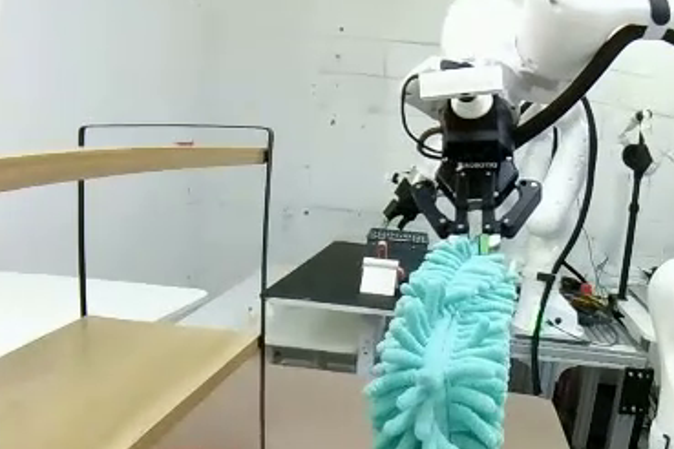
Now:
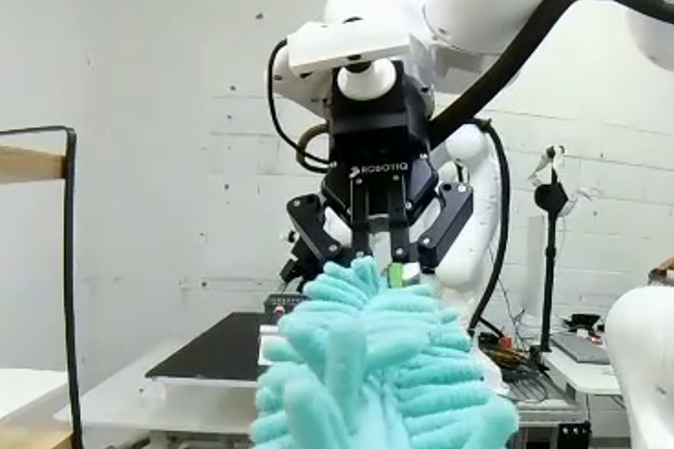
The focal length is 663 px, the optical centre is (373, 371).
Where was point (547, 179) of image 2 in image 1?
[634, 140]
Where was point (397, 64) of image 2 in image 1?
[493, 96]
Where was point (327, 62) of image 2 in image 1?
[445, 96]
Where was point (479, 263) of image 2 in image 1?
[565, 215]
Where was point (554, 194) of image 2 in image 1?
[640, 155]
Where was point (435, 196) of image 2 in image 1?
[515, 187]
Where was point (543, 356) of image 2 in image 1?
[619, 304]
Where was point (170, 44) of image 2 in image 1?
out of view
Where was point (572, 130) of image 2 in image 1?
[666, 90]
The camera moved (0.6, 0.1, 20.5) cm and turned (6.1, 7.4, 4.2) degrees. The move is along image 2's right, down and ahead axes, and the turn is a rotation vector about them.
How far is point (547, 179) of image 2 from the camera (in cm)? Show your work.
Same point in image 1: (634, 140)
Lens distortion: too large to triangulate
Depth ≈ 208.7 cm
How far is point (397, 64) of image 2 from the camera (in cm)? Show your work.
Same point in image 1: (493, 96)
Lens distortion: too large to triangulate
Depth ≈ 41.7 cm
